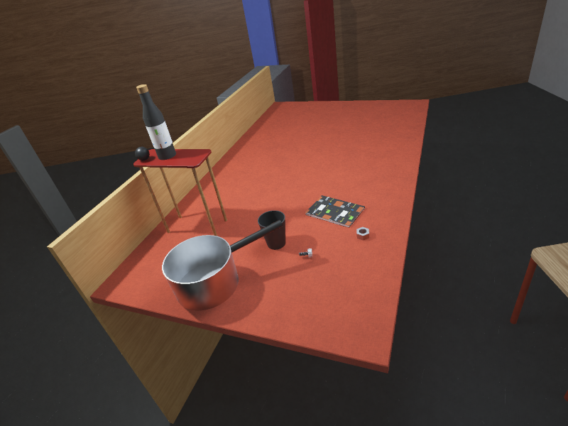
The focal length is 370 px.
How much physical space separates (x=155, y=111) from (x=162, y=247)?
47.1 cm

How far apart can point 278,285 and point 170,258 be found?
1.092 ft

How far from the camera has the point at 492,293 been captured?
6.427ft

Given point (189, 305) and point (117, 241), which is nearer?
point (189, 305)

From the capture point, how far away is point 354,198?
1387 mm

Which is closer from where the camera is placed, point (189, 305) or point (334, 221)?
point (189, 305)

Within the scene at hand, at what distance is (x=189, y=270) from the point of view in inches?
47.00

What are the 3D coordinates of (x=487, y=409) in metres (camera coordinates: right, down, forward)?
(0.828, 0.799, 1.516)

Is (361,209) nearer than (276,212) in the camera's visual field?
No

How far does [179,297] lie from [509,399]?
1417 mm

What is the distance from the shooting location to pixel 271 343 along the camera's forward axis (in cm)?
96.0

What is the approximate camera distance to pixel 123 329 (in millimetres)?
1324

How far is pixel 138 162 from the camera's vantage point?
122.2 centimetres

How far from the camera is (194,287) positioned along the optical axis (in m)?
1.001

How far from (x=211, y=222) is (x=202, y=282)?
12.92 inches

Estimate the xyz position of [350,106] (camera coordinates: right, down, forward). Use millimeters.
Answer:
(376, -605, 2109)

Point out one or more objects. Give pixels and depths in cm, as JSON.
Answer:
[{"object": "pot", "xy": [202, 265], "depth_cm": 120.8}, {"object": "nut", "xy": [363, 233], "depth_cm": 119.0}, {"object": "book", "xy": [335, 211], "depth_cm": 132.5}, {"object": "cup", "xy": [278, 235], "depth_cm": 118.1}]

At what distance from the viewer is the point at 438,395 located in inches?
62.45
